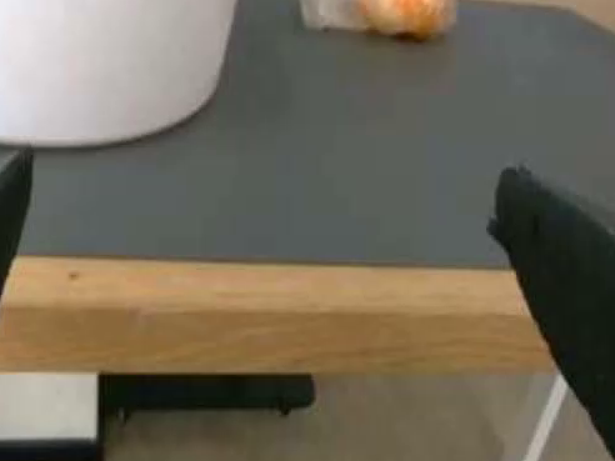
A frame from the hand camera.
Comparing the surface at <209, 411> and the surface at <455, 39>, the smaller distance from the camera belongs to the surface at <455, 39>.
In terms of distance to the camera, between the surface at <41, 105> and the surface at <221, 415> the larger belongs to the surface at <221, 415>.
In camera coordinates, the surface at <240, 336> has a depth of 22.2 centimetres.
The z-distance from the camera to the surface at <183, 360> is 22.1 centimetres.
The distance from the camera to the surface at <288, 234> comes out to 24.9 centimetres.
